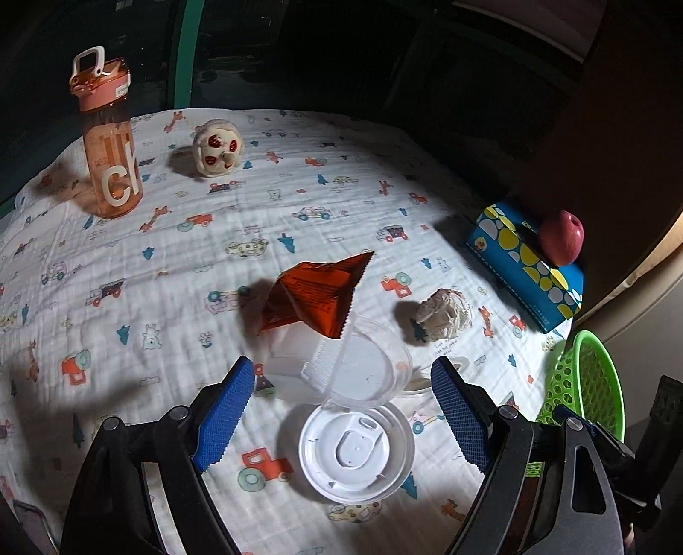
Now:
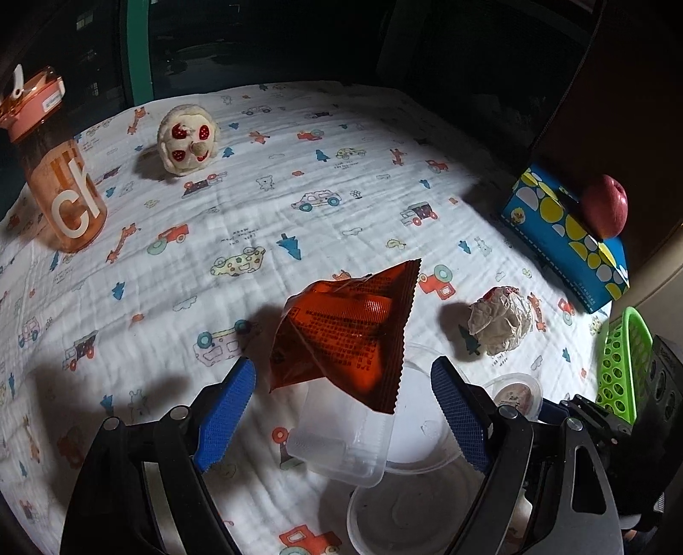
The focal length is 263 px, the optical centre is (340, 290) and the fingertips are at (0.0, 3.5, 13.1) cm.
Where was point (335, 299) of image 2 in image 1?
[313, 272]
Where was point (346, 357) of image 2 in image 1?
[315, 303]
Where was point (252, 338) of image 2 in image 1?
[250, 299]
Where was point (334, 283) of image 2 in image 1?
[314, 264]
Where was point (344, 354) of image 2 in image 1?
[313, 302]
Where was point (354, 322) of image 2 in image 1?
[323, 286]
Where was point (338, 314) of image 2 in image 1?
[313, 280]
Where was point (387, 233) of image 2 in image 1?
[363, 244]
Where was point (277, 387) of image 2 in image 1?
[263, 329]
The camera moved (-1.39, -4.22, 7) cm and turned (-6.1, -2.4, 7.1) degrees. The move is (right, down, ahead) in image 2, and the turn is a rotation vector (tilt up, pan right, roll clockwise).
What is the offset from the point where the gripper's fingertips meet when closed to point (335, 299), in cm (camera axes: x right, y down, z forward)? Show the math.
Same point in image 1: (313, 272)
Lens distortion: small
With the camera's turn undone = (313, 272) rotated by (6.1, 2.4, -7.1) degrees = (320, 247)
Parallax in y = 247 - 299 = -52 px
Pixels from centre = 247 - 290 = -43 px
Depth = (focal length * move down - pixels from centre * move ahead) / parallax = (263 * (-4.22) - (-43) * 7) / (-52) = (-1109.86 - (-301)) / (-52) = -808.86 / (-52) = 15.6 cm
Right of the camera = (x - centre x) * depth / focal length = (335 - 340) * 15.6 / 263 = -0.3 cm
Down from the camera = (y - centre y) * depth / focal length = (299 - 290) * 15.6 / 263 = 0.5 cm
Offset = (right, down, depth) - fingertips = (-0.3, 0.5, 15.6) - (0.0, 3.5, 13.1) = (-0.3, -3.0, 2.5) cm
Would closing now pinch that exact spot? no
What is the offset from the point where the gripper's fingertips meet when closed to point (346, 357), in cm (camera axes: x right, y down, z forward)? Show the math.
Same point in image 1: (315, 303)
Lens distortion: small
With the camera's turn undone = (315, 303) rotated by (6.1, 2.4, -7.1) degrees = (326, 277)
Parallax in y = 277 - 357 = -80 px
Pixels from centre = 277 - 290 = -13 px
Depth = (focal length * move down - pixels from centre * move ahead) / parallax = (263 * (-4.22) - (-13) * 7) / (-80) = (-1109.86 - (-91)) / (-80) = -1018.86 / (-80) = 12.7 cm
Right of the camera = (x - centre x) * depth / focal length = (346 - 340) * 12.7 / 263 = 0.3 cm
Down from the camera = (y - centre y) * depth / focal length = (357 - 290) * 12.7 / 263 = 3.2 cm
Offset = (right, down, depth) - fingertips = (0.3, 3.2, 12.7) - (0.0, 3.5, 13.1) = (0.3, -0.3, -0.4) cm
Would closing now pinch that exact spot? yes
